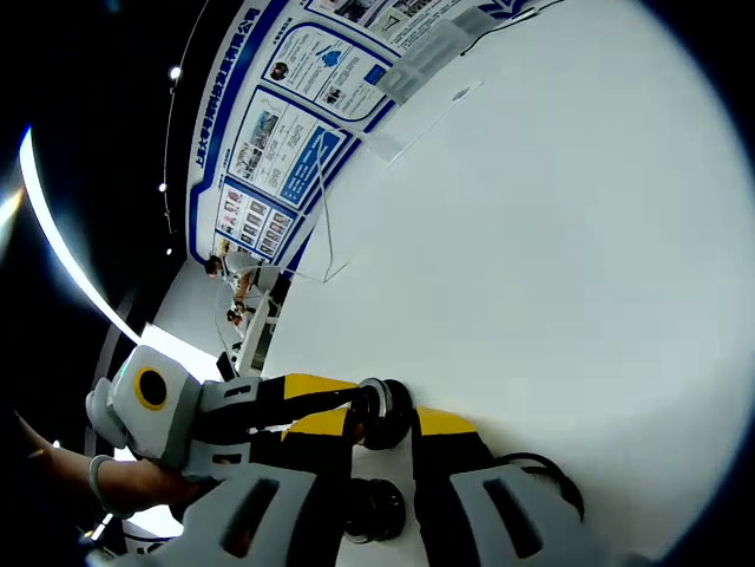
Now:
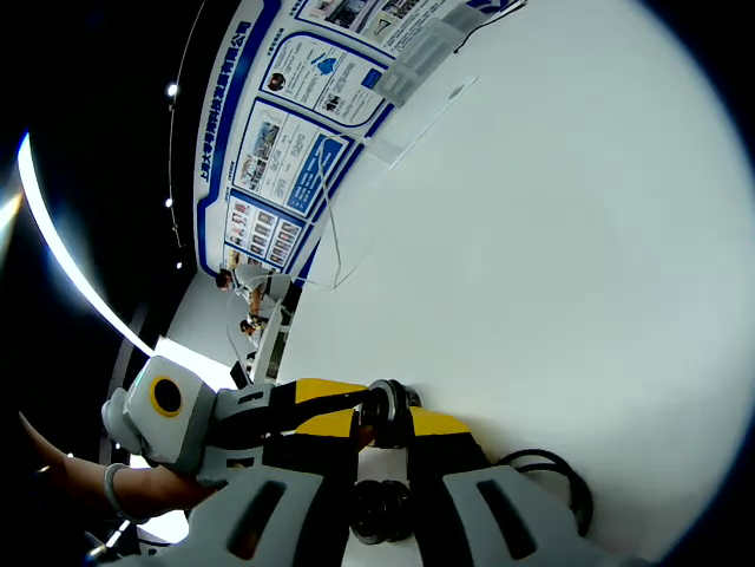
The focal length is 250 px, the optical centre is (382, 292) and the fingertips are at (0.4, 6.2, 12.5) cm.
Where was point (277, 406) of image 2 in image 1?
[265, 401]
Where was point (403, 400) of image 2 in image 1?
[395, 399]
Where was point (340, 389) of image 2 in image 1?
[330, 386]
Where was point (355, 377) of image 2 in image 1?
[343, 373]
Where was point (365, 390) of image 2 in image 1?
[355, 388]
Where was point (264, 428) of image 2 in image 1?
[251, 423]
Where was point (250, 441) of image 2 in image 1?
[238, 436]
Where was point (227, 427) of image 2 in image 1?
[212, 420]
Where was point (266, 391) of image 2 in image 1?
[253, 385]
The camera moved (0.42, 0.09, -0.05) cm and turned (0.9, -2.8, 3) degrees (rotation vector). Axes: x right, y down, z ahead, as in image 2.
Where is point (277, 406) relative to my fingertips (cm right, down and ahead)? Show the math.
In image 1: (265, 401)
Lens distortion: too large to triangulate
Depth: about 14.1 cm
Right of the camera: about -6.8 cm
Down from the camera: about 7.5 cm
Offset = (right, down, depth) - fingertips = (-6.8, 7.5, 14.1) - (0.4, 6.2, 12.5) = (-7.2, 1.3, 1.6) cm
Would the fingertips close on that exact spot? no
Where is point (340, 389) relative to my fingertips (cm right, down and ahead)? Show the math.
In image 1: (330, 386)
Lens distortion: small
With the camera's turn undone = (330, 386) rotated by (-0.9, 2.8, -3) degrees = (347, 392)
Shift in x = 347 - 340 = 7 px, too small to triangulate
Depth: about 14.5 cm
Right of the camera: about -2.6 cm
Down from the camera: about 6.0 cm
Offset = (right, down, depth) - fingertips = (-2.6, 6.0, 14.5) - (0.4, 6.2, 12.5) = (-3.0, -0.2, 2.0) cm
Would the fingertips close on that exact spot? no
